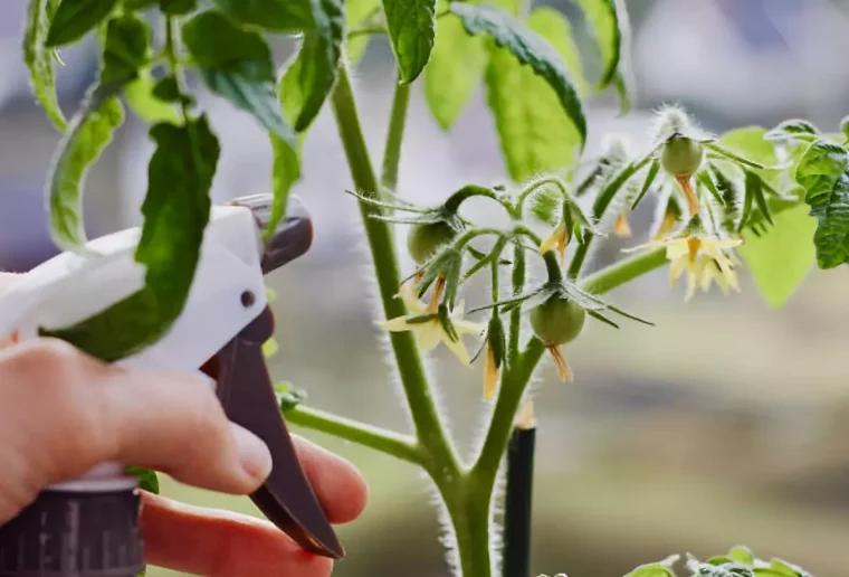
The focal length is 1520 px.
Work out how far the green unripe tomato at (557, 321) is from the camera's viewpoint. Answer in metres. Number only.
0.324

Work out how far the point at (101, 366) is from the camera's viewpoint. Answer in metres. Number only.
0.292

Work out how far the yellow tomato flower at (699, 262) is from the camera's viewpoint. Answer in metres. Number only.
0.361

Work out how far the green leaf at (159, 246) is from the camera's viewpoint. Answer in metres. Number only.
0.272

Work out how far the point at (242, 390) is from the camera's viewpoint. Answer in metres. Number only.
0.314

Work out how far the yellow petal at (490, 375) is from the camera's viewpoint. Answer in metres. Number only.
0.336

